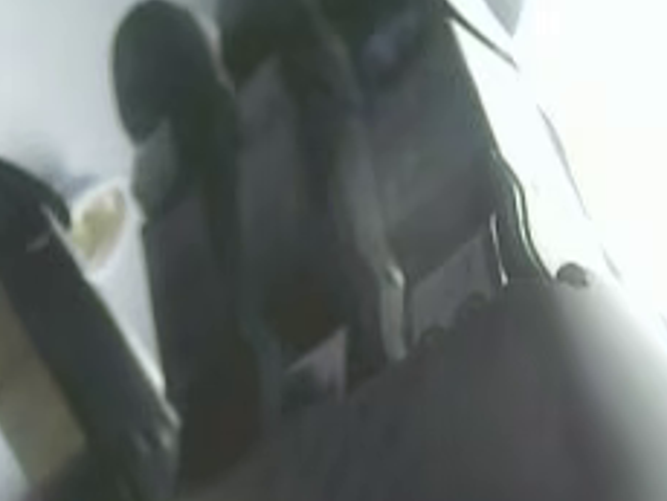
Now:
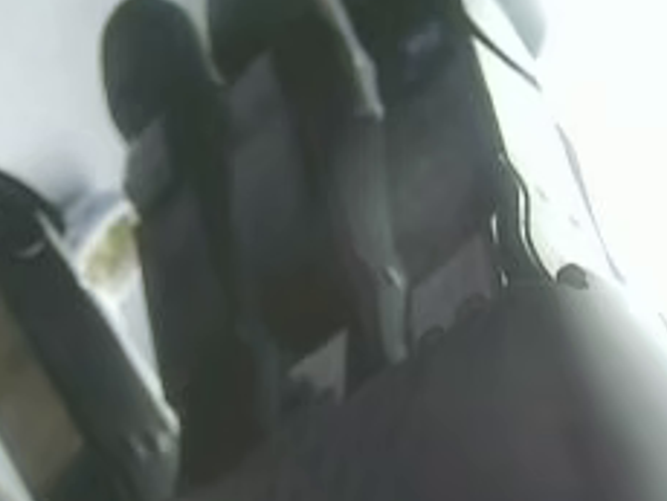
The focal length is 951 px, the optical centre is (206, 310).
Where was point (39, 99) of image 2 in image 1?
[3, 85]
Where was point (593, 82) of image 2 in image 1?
[573, 54]
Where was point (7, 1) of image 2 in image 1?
out of view
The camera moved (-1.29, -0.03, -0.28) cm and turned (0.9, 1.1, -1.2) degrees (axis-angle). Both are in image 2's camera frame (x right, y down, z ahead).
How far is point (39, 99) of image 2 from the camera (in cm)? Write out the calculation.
In image 1: (3, 85)
Lens distortion: small
With the camera's turn undone = (3, 85) rotated by (-0.9, -1.1, 1.2) degrees = (-11, 95)
Parallax in x = -11 − 39 = -50 px
Pixels from centre = -11 − 206 = -217 px
Depth = (focal length × move right − pixels from centre × move ahead) / parallax = (951 × (-1.29) − (-217) × (-0.28)) / (-50) = (-1226.79 − 60.76) / (-50) = -1287.55 / (-50) = 25.8 cm
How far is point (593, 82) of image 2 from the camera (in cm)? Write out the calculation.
In image 1: (573, 54)
Lens distortion: small
With the camera's turn undone = (573, 54) rotated by (-0.9, -1.1, 1.2) degrees = (556, 79)
Parallax in x = 556 − 593 = -37 px
Pixels from centre = 556 − 206 = 350 px
Depth = (focal length × move right − pixels from centre × move ahead) / parallax = (951 × (-1.29) − 350 × (-0.28)) / (-37) = (-1226.79 − (-98)) / (-37) = -1128.79 / (-37) = 30.5 cm
